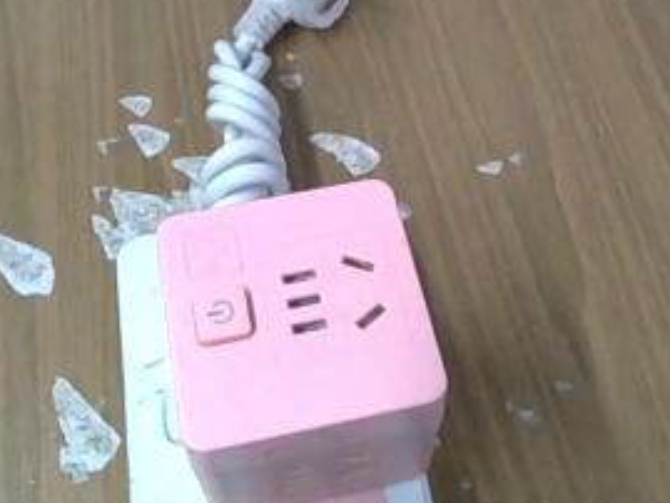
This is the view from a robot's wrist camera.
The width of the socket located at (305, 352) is 0.06 metres.
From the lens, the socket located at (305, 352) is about 0.22 metres away.
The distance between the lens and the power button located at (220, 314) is 0.22 metres.
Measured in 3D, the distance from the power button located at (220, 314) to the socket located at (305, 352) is 0.02 metres.
